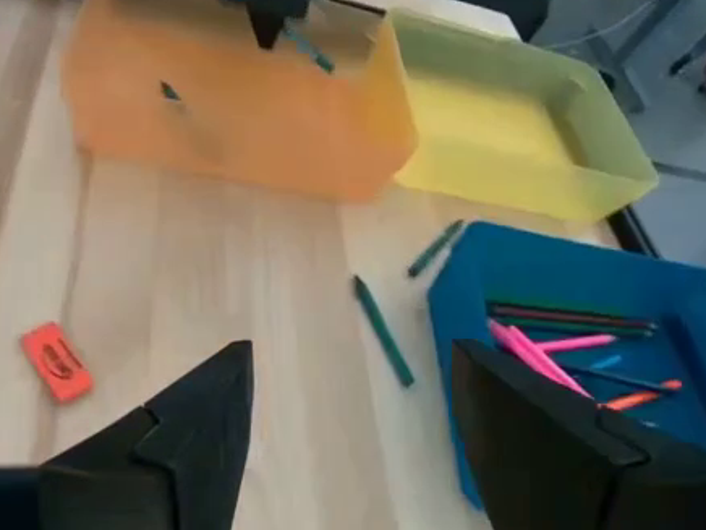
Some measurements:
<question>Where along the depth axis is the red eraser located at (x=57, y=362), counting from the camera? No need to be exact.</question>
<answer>11 inches</answer>
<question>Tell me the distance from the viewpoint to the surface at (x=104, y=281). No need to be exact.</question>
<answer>12 inches</answer>
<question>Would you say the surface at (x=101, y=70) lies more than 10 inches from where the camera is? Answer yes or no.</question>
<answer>Yes</answer>
